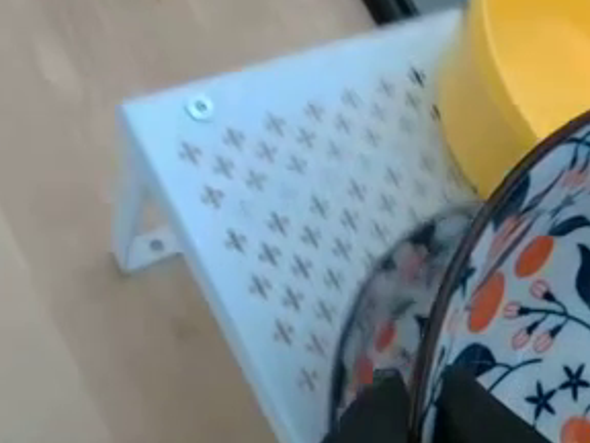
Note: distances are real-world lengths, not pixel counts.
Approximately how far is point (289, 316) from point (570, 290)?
0.093 metres

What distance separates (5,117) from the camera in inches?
13.59

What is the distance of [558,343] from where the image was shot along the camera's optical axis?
134 mm

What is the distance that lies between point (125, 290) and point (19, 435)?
8.1 cm

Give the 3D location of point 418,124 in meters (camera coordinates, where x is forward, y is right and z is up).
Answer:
(0.247, 0.046, 0.036)

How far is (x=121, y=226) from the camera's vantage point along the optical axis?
286 millimetres

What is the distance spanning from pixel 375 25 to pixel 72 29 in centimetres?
18.6

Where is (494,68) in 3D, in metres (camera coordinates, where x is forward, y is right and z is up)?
(0.200, 0.060, 0.046)

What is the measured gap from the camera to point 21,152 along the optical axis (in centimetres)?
34.1

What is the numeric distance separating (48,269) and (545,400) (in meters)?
0.256

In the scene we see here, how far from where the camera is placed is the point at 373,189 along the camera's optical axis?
0.758 ft

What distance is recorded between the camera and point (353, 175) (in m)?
0.230

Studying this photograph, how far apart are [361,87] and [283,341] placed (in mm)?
100

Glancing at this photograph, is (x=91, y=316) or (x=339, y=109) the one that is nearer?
(x=339, y=109)

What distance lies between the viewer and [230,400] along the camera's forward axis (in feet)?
1.067

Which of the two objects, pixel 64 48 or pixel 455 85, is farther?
pixel 64 48

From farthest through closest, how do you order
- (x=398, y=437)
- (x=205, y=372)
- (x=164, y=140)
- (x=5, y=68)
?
(x=5, y=68) > (x=205, y=372) > (x=164, y=140) > (x=398, y=437)

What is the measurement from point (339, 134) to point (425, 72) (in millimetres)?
49

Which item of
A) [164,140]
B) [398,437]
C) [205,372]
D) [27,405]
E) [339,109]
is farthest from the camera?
[205,372]

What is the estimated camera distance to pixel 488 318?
5.01 inches

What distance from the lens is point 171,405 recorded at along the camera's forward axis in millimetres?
316

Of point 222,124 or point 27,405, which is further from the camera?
point 27,405

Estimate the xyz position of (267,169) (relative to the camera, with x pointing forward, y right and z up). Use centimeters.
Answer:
(22.1, -0.9, 1.7)
